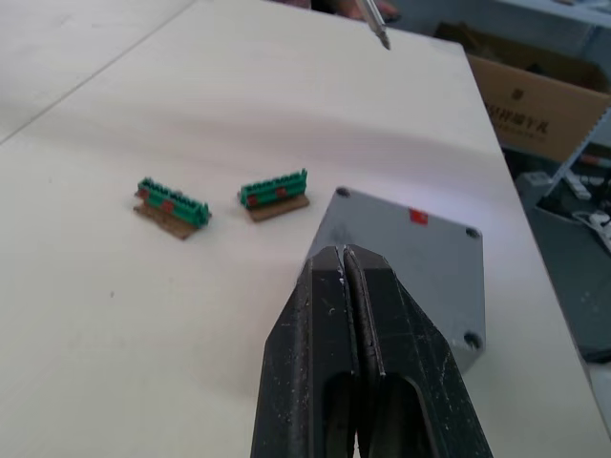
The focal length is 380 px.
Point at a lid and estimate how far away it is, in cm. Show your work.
Pixel: (421, 248)
Endpoints: (332, 198), (484, 311)
Apparent size = √((484 - 332)² + (311 - 198)²) = 189 px
Real size ≈ 8.8 cm
Depth = focal length × real size / apparent size = 380 × 8.8 / 189 = 17.7 cm
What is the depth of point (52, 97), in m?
0.311
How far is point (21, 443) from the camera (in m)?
0.146
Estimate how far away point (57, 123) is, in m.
0.288
